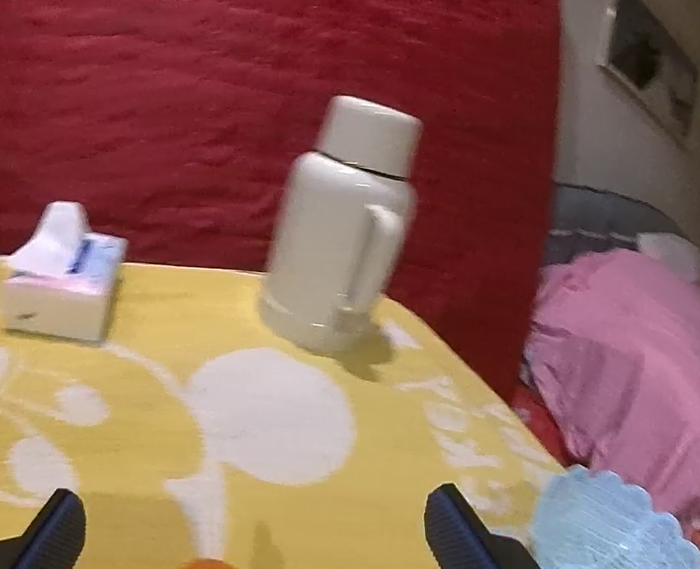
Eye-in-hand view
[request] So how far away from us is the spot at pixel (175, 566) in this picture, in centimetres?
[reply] about 20.1 cm
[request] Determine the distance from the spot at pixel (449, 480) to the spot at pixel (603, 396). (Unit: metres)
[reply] about 1.004 m
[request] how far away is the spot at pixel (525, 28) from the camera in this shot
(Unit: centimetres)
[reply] about 117.5 cm
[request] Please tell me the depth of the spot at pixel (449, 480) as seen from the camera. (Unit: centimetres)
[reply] about 34.6 cm
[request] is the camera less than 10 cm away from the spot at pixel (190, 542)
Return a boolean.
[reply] false
